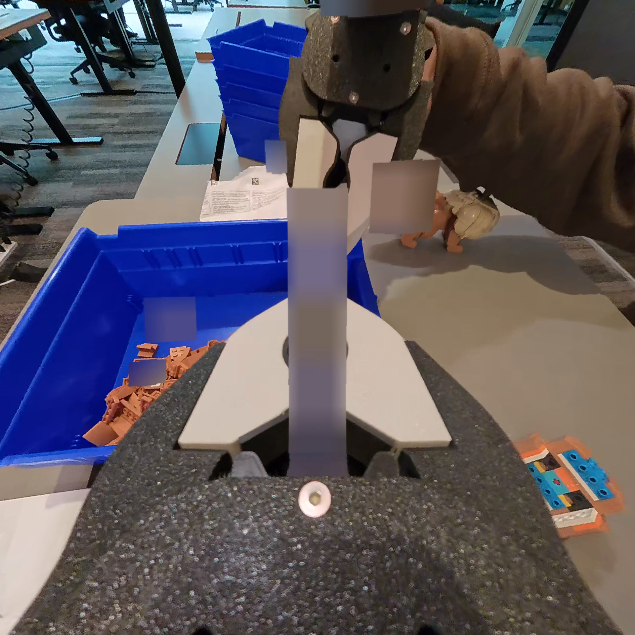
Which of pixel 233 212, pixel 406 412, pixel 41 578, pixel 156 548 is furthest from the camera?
pixel 233 212

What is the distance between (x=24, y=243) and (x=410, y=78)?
2.331m

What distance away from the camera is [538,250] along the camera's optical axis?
41.3cm

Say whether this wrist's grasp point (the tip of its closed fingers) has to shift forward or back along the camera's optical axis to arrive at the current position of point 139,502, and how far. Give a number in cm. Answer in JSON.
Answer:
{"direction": "back", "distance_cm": 9.1}

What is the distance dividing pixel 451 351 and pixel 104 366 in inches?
14.66

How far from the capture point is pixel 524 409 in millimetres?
274

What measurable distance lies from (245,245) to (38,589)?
1.032 ft

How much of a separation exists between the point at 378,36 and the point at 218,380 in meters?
0.205

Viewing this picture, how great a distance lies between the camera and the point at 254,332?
0.099 meters

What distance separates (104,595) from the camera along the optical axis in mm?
39

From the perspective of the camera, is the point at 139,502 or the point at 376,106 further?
the point at 376,106

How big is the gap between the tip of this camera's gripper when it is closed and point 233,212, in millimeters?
327

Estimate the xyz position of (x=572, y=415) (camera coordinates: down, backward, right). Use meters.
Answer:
(0.100, -0.272, 0.260)

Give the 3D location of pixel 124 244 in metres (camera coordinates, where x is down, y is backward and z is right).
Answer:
(-0.076, -0.278, -0.201)

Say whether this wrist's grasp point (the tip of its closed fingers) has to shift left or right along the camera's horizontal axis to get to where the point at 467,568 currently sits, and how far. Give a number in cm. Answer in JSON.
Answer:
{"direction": "right", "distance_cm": 2.4}

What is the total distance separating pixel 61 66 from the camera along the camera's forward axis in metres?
3.343

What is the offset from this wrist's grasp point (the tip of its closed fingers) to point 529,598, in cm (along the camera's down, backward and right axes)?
(5.0, 10.5, 3.1)

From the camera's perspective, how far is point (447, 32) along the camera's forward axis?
201 mm

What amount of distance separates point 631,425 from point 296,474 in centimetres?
38.5

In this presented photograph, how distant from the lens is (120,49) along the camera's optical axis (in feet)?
11.233

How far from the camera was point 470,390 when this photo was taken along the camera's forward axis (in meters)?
0.285

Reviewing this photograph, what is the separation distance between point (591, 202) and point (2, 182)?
317.2 centimetres

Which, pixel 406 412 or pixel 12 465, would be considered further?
pixel 12 465

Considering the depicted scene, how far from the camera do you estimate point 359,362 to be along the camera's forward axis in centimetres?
8.6

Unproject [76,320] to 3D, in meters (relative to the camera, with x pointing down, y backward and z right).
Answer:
(0.003, -0.241, -0.218)

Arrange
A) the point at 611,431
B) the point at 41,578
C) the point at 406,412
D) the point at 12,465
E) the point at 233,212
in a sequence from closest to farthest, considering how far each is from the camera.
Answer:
the point at 406,412 → the point at 12,465 → the point at 41,578 → the point at 611,431 → the point at 233,212

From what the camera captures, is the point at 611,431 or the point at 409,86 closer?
the point at 409,86
